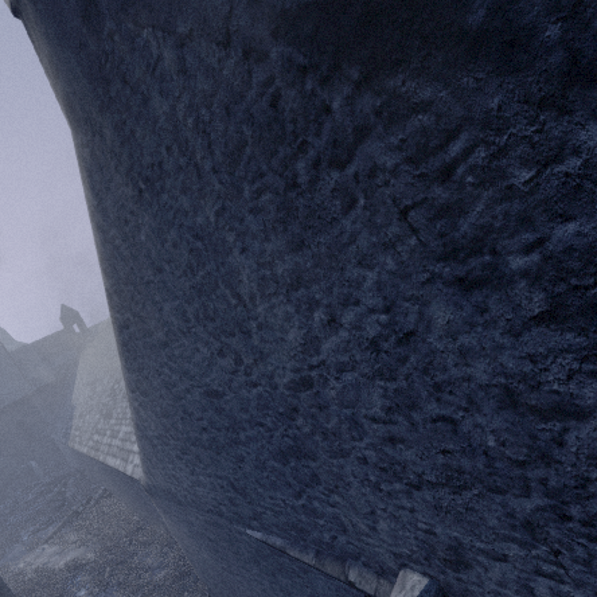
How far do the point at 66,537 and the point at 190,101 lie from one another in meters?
21.7

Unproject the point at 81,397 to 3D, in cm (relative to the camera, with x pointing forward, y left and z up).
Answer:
(2773, 1453, -664)

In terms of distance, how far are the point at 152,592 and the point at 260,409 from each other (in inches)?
377

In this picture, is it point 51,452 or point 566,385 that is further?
point 51,452

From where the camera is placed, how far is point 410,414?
102 inches

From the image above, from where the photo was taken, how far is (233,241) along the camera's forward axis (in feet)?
10.8

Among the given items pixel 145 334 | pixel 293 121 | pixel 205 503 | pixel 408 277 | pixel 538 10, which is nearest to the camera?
pixel 538 10

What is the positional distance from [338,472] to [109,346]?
85.2ft

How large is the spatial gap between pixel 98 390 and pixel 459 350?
24653 mm

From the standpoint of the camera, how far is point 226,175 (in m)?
3.01

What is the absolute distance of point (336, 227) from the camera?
2.41 metres

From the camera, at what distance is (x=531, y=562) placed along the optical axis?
91.2 inches

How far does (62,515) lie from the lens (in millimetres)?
21312

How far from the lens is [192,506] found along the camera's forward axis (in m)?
7.36

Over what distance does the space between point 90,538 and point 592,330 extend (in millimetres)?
20473

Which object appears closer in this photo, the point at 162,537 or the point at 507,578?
the point at 507,578

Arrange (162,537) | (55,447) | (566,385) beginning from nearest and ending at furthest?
(566,385) < (162,537) < (55,447)

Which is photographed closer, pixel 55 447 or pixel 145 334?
pixel 145 334

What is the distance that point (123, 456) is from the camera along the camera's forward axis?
13.4 meters

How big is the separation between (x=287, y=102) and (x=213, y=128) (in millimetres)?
771

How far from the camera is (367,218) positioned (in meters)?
2.22

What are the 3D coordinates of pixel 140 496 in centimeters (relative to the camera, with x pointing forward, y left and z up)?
(1368, 531, -667)

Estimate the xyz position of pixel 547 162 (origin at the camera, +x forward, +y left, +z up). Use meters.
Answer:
(1.53, -0.83, 0.45)
